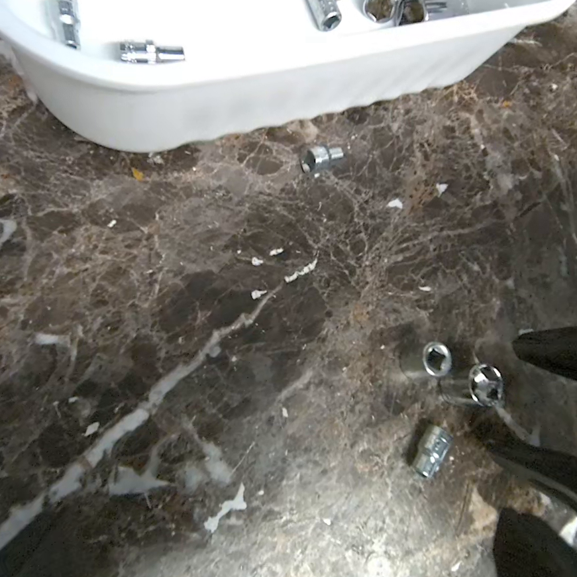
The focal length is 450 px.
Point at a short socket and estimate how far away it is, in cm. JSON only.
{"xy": [475, 387], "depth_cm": 19.5}
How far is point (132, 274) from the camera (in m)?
0.171
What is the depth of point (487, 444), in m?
0.197
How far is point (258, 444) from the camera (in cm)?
17.0
